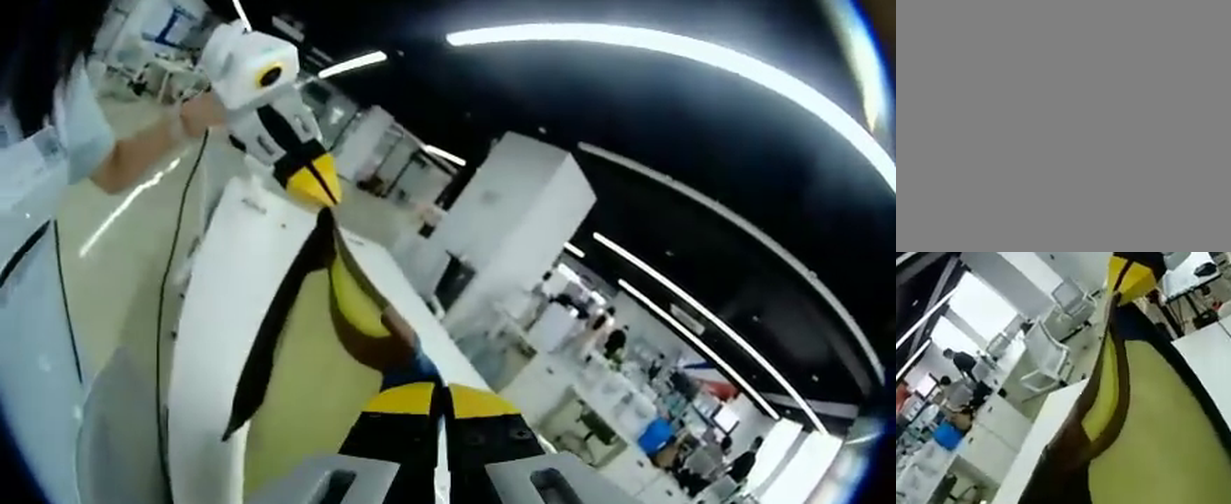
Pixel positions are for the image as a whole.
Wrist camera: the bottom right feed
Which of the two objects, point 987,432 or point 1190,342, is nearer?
point 1190,342

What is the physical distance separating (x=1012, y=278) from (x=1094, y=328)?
1673 millimetres

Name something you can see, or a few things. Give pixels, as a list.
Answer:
- garment [1151,469]

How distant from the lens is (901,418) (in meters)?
5.107

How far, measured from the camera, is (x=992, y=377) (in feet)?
11.513

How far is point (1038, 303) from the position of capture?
455.7 cm

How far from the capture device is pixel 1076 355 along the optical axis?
3.959 meters

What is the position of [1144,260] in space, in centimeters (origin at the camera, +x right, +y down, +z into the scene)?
(8.2, -11.3, 23.0)

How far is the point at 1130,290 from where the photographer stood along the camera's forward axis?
23.4 centimetres

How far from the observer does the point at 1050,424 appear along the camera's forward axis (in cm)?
129.3

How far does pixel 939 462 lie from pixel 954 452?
0.185 metres

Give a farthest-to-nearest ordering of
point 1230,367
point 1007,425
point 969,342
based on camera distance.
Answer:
1. point 969,342
2. point 1007,425
3. point 1230,367

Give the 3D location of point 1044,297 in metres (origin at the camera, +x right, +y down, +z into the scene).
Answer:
(-0.291, -1.391, 4.424)

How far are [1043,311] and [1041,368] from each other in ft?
7.689

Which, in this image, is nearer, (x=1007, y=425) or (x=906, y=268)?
(x=1007, y=425)

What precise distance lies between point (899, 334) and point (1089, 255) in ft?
14.308

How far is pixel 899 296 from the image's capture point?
11.938 ft

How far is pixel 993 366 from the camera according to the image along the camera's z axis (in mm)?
3915
